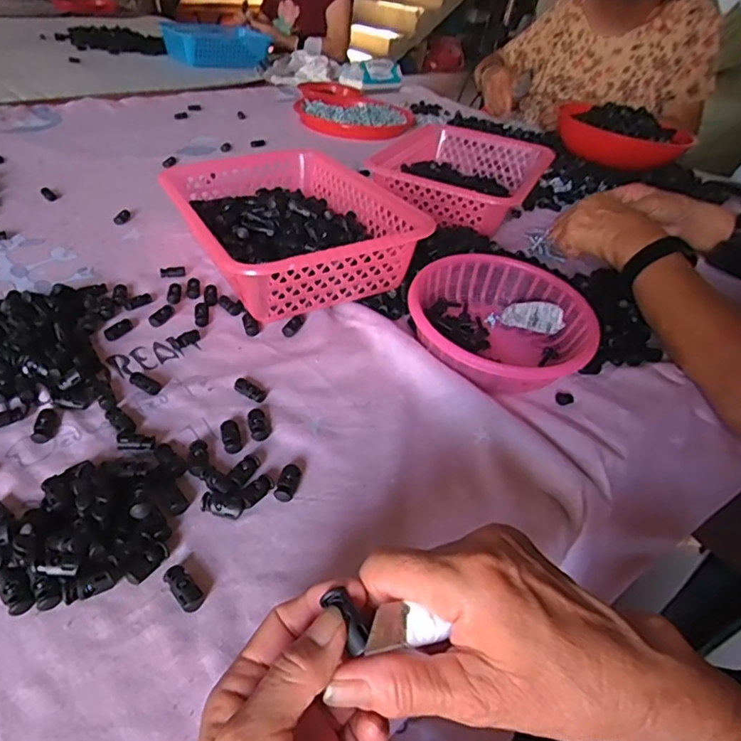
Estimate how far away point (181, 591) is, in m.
0.321
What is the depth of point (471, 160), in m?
0.804
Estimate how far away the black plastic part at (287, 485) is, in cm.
40.0
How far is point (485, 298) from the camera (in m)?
0.508
